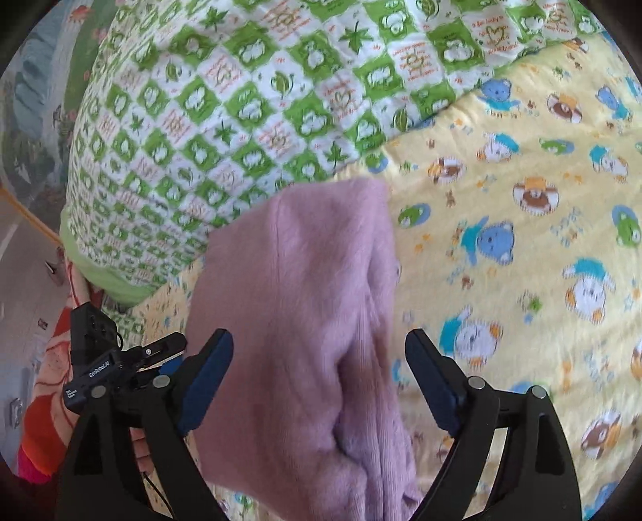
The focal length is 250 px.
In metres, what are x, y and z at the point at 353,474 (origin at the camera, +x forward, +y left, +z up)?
(0.105, -0.020, -0.123)

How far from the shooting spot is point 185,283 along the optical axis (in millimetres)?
413

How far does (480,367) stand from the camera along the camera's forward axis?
10.1cm

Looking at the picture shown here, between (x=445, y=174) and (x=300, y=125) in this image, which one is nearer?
(x=445, y=174)

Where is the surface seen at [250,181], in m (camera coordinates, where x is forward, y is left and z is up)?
(0.270, 0.080, 0.098)

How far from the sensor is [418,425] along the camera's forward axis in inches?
4.55

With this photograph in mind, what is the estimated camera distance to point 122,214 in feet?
1.01

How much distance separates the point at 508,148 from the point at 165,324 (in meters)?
0.61

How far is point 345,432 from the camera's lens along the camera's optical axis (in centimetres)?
12.0

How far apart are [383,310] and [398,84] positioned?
0.19 metres

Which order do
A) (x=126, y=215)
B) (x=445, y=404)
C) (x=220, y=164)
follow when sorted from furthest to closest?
(x=126, y=215) → (x=220, y=164) → (x=445, y=404)

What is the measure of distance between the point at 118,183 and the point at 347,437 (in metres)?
0.40

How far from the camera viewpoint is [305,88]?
18.1cm

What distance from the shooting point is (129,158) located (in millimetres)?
229

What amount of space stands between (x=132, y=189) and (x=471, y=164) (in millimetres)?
396

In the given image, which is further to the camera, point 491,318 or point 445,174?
point 445,174

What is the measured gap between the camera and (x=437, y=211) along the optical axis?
15.3 centimetres

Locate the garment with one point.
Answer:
(297,304)
